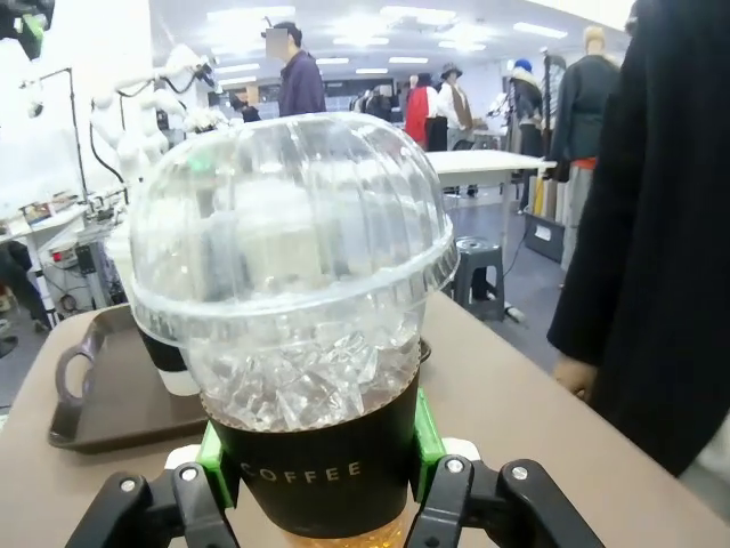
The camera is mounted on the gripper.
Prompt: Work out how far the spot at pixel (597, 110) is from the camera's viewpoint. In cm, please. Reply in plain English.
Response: In this image, the depth of the spot at pixel (597, 110) is roughly 202.6 centimeters.

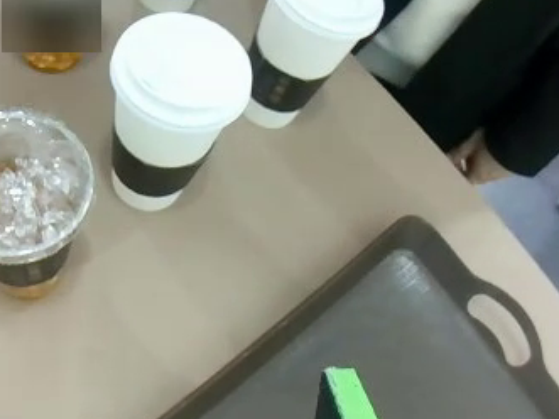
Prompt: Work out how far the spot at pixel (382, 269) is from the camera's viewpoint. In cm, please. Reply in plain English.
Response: In this image, the depth of the spot at pixel (382, 269) is roughly 54.2 centimeters.

